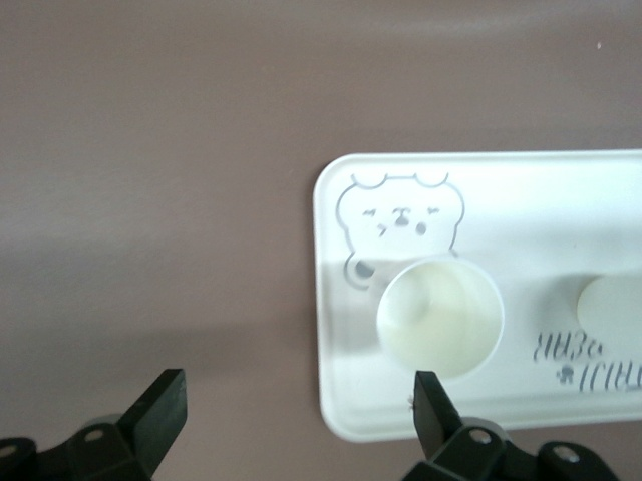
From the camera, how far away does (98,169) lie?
11.34 inches

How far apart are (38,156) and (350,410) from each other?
30.4 cm

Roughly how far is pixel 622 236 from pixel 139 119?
39.9 centimetres

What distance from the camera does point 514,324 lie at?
317 mm

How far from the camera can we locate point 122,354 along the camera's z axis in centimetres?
29.3

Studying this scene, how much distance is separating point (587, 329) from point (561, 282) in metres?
0.045

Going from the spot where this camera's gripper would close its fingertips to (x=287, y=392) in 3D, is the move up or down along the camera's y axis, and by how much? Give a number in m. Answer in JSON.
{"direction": "down", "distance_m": 0.054}

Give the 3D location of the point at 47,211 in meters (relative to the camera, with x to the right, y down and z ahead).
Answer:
(-0.205, -0.024, 0.286)

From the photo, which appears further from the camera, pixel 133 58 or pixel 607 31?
pixel 607 31

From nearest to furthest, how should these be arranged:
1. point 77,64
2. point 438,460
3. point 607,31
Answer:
point 438,460 < point 77,64 < point 607,31

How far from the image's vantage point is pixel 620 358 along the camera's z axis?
327 mm

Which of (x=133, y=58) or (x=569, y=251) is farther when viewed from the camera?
(x=569, y=251)

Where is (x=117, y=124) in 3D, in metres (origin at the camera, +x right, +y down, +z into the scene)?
(-0.154, -0.090, 0.288)

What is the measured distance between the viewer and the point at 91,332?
0.291 m

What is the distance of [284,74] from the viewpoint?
29.7cm

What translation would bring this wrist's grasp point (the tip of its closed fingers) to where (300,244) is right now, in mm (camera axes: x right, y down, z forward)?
(-8, -63, 138)

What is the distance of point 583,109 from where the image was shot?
0.318 meters

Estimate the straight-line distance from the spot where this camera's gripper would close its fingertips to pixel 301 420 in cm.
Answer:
16.2

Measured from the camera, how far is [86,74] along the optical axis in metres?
0.285

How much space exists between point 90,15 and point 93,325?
0.230 meters

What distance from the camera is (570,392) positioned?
32.4cm

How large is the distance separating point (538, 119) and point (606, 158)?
0.219 ft

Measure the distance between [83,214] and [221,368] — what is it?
155 mm

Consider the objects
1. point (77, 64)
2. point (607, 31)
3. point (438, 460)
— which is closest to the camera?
point (438, 460)

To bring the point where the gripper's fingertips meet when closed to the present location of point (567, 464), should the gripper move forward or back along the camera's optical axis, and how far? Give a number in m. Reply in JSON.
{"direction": "back", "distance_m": 0.073}

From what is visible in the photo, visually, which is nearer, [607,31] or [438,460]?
[438,460]

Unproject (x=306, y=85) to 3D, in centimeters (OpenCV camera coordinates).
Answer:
(-1.4, -12.3, 29.9)
